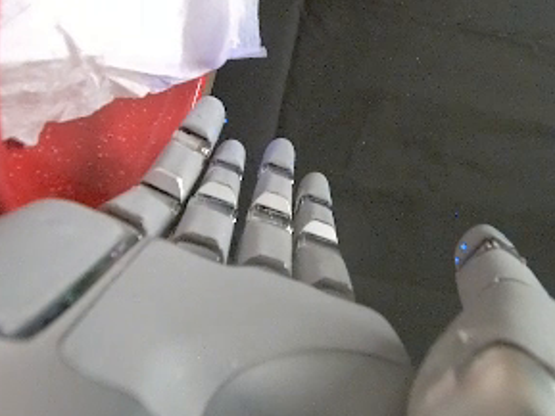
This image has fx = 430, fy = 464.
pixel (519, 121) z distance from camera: 49 cm.
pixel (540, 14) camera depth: 48 cm.
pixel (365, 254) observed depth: 50 cm.
